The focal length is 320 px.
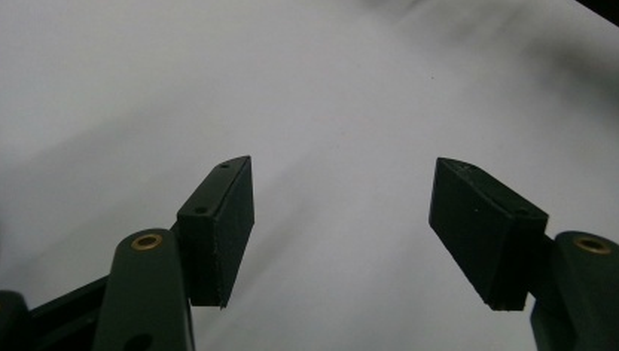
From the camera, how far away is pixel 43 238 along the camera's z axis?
0.128m

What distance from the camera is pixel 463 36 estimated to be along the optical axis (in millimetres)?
273

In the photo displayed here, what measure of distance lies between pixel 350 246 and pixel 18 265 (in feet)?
0.441

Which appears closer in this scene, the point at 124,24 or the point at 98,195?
the point at 98,195

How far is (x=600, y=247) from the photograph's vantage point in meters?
0.068

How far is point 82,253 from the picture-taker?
0.421 feet

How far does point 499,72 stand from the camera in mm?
261

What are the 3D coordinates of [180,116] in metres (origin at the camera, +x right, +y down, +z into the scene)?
(-0.067, -0.031, 0.169)

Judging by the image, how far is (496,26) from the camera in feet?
0.968

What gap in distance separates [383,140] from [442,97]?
0.226 ft

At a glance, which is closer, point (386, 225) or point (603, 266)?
point (603, 266)

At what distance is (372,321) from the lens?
14.3 centimetres

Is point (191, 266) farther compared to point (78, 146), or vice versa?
point (78, 146)

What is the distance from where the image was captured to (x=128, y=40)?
0.185 metres

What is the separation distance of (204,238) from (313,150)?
4.61 inches

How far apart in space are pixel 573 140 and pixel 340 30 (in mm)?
195

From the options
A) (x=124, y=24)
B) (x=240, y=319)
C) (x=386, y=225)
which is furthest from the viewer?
(x=124, y=24)

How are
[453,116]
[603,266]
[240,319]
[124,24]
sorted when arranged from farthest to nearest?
[453,116] → [124,24] → [240,319] → [603,266]

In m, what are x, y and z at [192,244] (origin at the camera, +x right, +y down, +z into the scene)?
(-0.025, 0.015, 0.068)

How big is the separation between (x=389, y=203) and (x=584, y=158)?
0.564 ft

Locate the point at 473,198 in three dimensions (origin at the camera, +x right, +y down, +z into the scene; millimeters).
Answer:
(44, 6, 85)

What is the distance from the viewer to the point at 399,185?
0.598ft

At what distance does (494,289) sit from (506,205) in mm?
21
